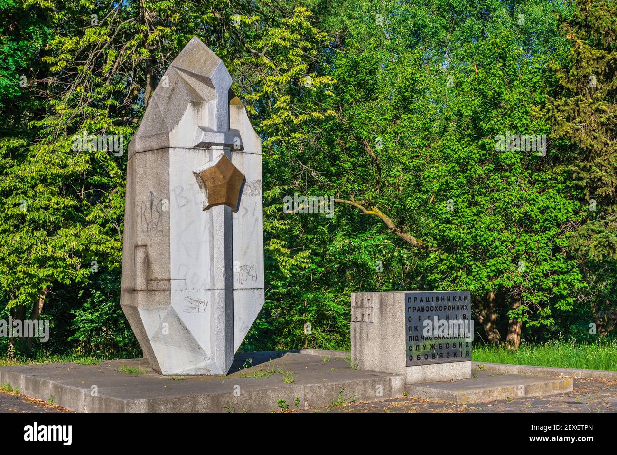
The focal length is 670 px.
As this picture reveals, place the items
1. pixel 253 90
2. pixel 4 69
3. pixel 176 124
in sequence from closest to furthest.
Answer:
pixel 176 124 < pixel 4 69 < pixel 253 90

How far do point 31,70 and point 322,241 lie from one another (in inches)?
446

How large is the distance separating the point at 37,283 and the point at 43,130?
154 inches

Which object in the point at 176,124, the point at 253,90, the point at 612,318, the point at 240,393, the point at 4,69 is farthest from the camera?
the point at 612,318

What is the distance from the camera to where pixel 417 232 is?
2402cm

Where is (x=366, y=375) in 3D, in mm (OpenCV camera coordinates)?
(903, 2292, 10398)

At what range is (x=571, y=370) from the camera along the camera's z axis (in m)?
12.7

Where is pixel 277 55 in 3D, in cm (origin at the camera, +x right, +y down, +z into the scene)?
(-93, -522, 2034)

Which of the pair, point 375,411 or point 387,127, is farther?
point 387,127

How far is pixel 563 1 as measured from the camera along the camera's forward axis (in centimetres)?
2847

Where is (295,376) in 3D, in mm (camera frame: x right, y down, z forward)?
(-195, 2304, 10383)

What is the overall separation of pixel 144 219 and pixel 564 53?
1414 centimetres

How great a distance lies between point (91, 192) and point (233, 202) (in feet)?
27.9

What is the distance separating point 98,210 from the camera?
55.1 feet

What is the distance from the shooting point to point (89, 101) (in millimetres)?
17281

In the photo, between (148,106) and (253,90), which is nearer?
(148,106)

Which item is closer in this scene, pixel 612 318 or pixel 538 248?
pixel 538 248

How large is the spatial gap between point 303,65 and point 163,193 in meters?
10.1

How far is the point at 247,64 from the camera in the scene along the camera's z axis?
19.8 m

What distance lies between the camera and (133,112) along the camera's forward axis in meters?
20.1

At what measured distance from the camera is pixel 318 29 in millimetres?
27188

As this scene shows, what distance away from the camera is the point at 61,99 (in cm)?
1806

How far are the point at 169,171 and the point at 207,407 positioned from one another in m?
3.88
